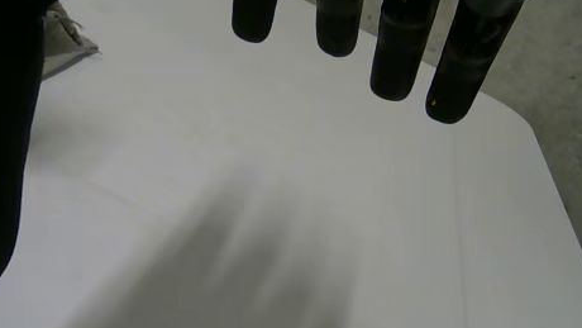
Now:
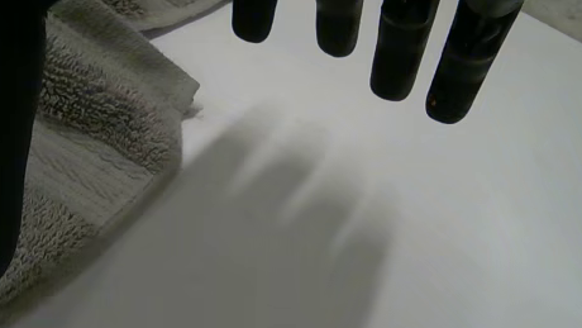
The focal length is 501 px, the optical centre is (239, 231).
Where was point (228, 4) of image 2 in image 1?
[85, 57]
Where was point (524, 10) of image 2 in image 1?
hidden
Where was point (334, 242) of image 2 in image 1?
[154, 288]
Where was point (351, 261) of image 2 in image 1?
[168, 305]
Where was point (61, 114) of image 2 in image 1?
out of view
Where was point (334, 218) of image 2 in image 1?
[158, 265]
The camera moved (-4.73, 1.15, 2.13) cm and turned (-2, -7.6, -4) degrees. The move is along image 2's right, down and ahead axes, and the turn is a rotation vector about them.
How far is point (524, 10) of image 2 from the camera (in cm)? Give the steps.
Same point in image 1: hidden, so can't triangulate
Depth by eye ≈ 61.6 cm
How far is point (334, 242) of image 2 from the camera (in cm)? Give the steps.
Same point in image 1: (154, 288)
Lens distortion: small
Without the rotation = (154, 288) rotated by (2, 7.6, 4) degrees = (218, 266)
Disparity in x = 218 − 334 = -116 px
Pixels from centre = 218 − 239 = -21 px
Depth = (focal length × move right − pixels from centre × move ahead) ÷ disparity = (501 × (-4.73) − (-21) × 2.13) ÷ (-116) = (-2369.73 − (-44.73)) ÷ (-116) = -2325 ÷ (-116) = 20.0 cm
